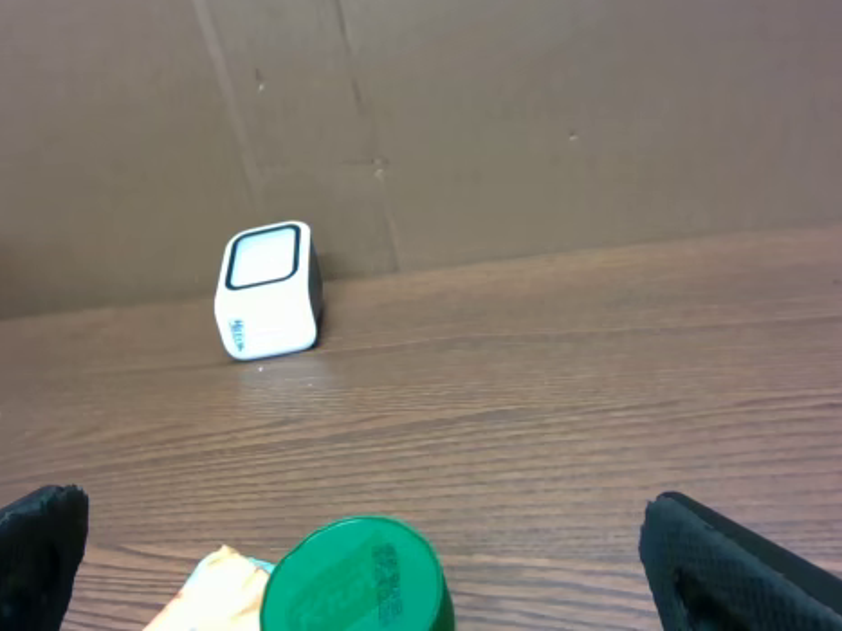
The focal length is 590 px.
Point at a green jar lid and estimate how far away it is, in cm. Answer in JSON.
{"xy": [357, 579], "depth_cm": 20.4}
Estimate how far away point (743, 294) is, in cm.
45.1
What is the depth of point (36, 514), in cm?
8.3
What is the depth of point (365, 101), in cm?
57.8
